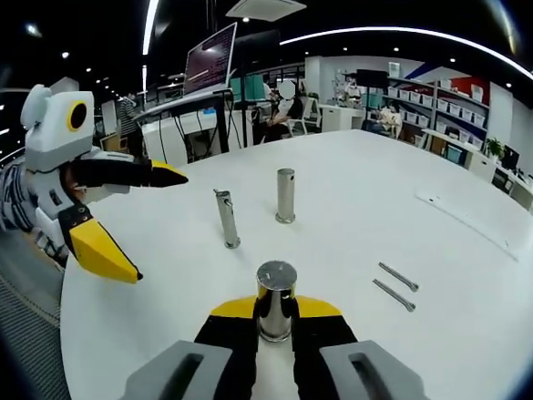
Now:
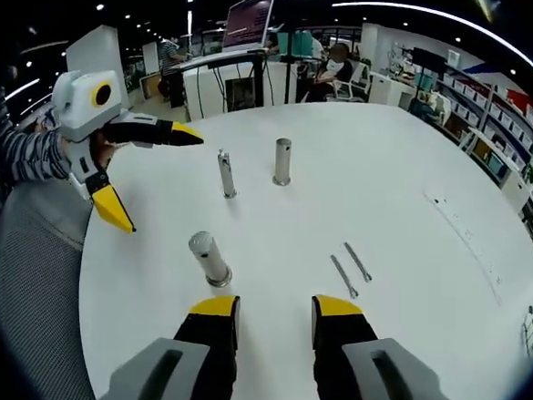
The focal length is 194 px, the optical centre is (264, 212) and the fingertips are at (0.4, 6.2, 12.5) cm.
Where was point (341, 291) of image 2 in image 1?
[396, 309]
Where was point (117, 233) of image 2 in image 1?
[104, 292]
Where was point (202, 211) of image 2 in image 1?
[204, 265]
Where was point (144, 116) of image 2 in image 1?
[118, 154]
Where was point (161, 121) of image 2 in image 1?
[139, 158]
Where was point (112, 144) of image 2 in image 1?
[81, 188]
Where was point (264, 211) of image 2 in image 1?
[281, 253]
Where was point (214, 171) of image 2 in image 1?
[207, 221]
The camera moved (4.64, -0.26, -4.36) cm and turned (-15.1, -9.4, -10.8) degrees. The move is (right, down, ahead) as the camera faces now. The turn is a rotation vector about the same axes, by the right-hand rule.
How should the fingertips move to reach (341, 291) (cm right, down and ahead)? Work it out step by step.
In image 1: (396, 309)
Lens distortion: too large to triangulate
Depth ≈ 17.0 cm
Right of the camera ≈ 7.6 cm
Down from the camera ≈ 7.9 cm
From the fingertips = (right, down, depth) - fingertips = (7.6, 7.9, 17.0) - (0.4, 6.2, 12.5) = (7.2, 1.7, 4.5) cm
Is that point where the fingertips would close? no
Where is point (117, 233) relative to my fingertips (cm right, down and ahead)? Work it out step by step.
In image 1: (104, 292)
Lens distortion: too large to triangulate
Depth ≈ 21.5 cm
Right of the camera ≈ -20.7 cm
Down from the camera ≈ 3.1 cm
From the fingertips = (right, down, depth) - fingertips = (-20.7, 3.1, 21.5) - (0.4, 6.2, 12.5) = (-21.1, -3.1, 9.0) cm
Is that point where the fingertips would close? no
